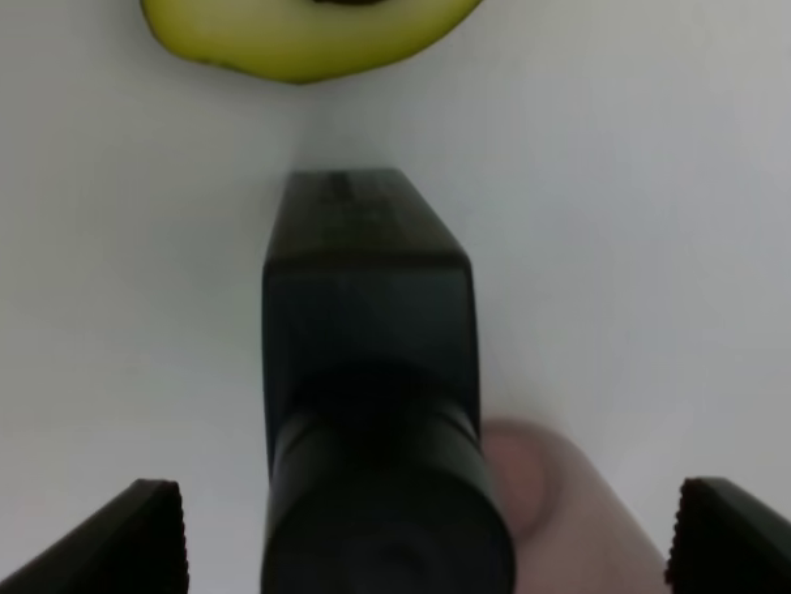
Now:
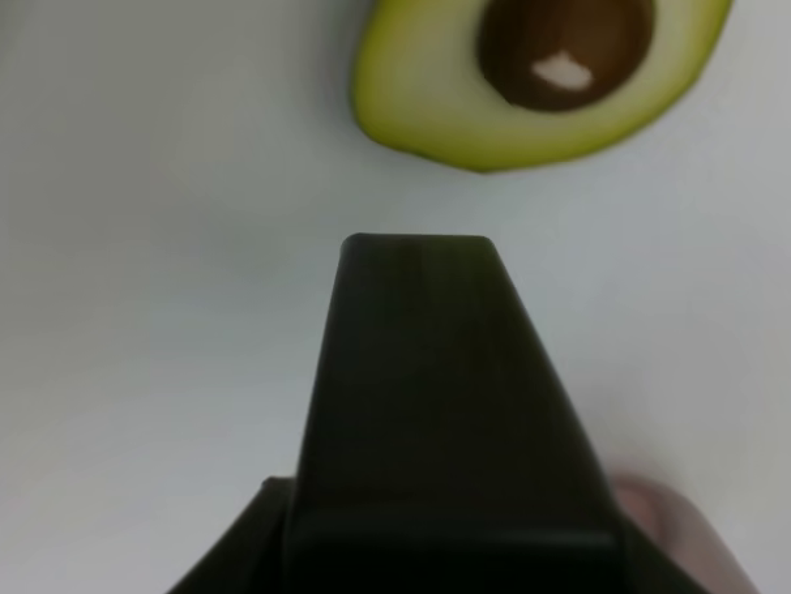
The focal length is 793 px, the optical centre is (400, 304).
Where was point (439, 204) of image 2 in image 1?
[259, 127]
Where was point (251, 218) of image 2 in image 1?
[49, 153]
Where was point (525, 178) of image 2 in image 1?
[349, 93]
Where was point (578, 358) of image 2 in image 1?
hidden
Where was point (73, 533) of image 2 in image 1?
out of view
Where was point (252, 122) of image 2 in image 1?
[37, 42]
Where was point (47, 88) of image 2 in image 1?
out of view
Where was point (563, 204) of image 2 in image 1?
[393, 121]
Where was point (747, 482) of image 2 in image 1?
[628, 418]
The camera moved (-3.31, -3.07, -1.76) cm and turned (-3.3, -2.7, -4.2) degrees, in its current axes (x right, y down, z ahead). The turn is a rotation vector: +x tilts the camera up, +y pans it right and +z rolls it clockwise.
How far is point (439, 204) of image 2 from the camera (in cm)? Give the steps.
Match in image 1: (259, 127)
Lens distortion: small
Without the rotation = (259, 127) rotated by (3.3, 2.7, 4.2) degrees = (311, 71)
Parallax in y = 71 - 204 = -133 px
Pixels from centre = 71 - 304 = -233 px
Depth = (focal length * move down - pixels from centre * move ahead) / parallax = (793 * (-3.07) - (-233) * (-1.76)) / (-133) = (-2434.51 - 410.08) / (-133) = -2844.59 / (-133) = 21.4 cm
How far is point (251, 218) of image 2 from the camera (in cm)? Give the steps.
Match in image 1: (49, 153)
Lens distortion: small
Without the rotation = (49, 153) rotated by (3.3, 2.7, 4.2) degrees = (102, 85)
Parallax in x = 102 - 251 = -149 px
Pixels from centre = 102 - 400 = -298 px
Depth = (focal length * move right - pixels from centre * move ahead) / parallax = (793 * (-3.31) - (-298) * (-1.76)) / (-149) = (-2624.83 - 524.48) / (-149) = -3149.31 / (-149) = 21.1 cm
